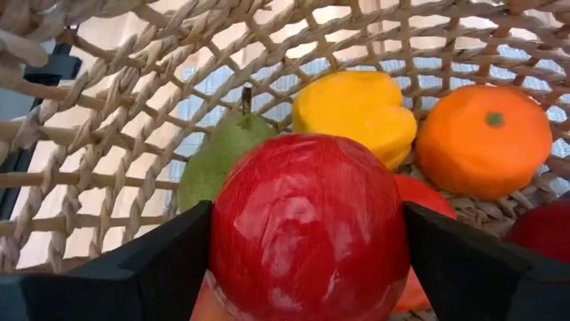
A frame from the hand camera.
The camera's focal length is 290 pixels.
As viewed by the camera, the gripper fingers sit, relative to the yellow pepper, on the left.
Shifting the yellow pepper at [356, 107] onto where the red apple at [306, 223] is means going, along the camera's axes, 38 mm left, 50 mm down and 93 mm back.
